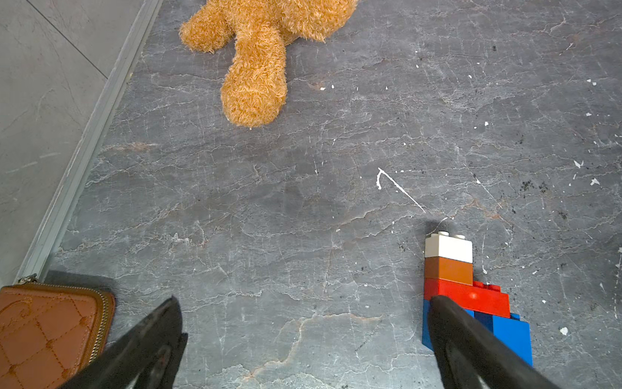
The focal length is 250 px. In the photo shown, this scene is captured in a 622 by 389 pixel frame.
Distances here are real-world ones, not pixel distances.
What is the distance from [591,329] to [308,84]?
0.391 meters

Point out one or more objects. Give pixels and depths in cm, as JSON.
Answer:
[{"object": "bear", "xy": [272, 18], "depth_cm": 27.6}]

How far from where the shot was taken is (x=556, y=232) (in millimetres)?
285

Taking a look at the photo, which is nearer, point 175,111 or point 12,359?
point 12,359

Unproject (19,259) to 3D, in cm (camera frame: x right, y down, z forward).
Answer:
(-36.2, 7.4, 31.1)

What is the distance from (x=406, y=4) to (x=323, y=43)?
0.484 ft

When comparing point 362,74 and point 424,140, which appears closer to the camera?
point 424,140

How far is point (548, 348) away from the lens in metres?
0.257

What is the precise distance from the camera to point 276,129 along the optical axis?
31.2cm

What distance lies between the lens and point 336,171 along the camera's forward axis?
0.300 m

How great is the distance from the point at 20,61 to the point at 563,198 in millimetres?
641

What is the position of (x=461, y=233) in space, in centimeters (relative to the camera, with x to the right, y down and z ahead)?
(16.6, 3.9, 28.3)

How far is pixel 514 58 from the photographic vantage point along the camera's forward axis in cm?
34.4

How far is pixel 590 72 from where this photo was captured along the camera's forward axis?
1.112 ft

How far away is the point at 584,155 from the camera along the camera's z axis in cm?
30.8

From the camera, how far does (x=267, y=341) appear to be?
25.5 cm

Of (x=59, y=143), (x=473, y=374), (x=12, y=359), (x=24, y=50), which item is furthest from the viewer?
(x=59, y=143)

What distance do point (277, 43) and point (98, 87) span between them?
303 millimetres
